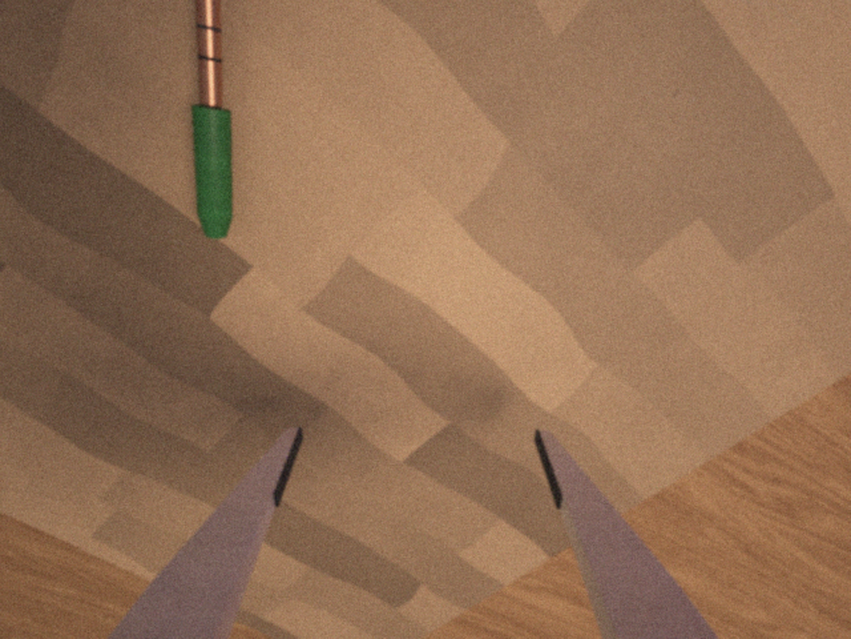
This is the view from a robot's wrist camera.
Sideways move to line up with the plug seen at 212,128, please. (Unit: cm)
6.1 centimeters left

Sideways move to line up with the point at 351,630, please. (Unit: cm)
4.2 centimeters left

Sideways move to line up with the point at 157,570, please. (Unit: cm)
14.4 centimeters left

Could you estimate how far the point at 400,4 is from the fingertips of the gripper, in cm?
13.9 centimeters

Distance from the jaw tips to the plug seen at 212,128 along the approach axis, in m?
0.013 meters

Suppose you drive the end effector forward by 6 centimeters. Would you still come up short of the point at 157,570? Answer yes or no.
no

